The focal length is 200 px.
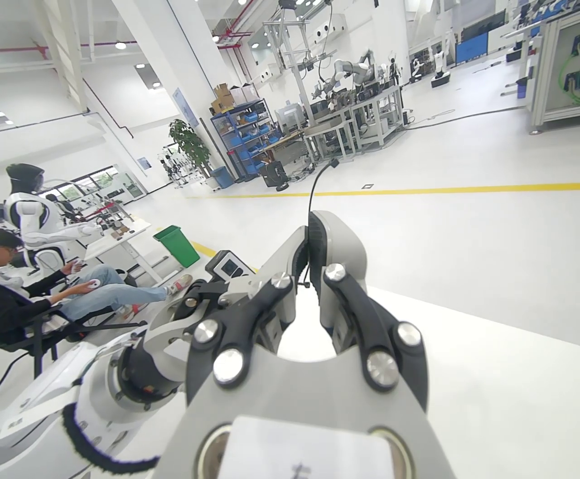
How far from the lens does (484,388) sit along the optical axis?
10.92 inches

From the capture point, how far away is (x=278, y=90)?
5593 millimetres

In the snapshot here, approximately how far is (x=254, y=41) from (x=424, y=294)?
779.1 centimetres

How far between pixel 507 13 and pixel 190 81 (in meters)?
6.722

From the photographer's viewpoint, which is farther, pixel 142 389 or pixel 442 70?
pixel 442 70

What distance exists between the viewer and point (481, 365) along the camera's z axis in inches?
11.73

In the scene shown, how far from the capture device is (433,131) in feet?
10.398

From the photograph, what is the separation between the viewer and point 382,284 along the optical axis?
1.260 m

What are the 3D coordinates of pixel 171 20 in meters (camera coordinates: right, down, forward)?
(-2.473, -3.704, 3.679)

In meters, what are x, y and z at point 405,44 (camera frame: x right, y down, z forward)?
(2.419, -4.433, 5.003)

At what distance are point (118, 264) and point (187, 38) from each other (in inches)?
166.58

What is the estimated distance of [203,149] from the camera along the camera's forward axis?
4.608 meters

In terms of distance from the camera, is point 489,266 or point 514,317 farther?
point 489,266

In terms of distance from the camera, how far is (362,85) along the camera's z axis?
328.4cm

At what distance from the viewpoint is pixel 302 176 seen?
3.659 meters

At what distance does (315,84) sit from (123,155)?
19.028 ft
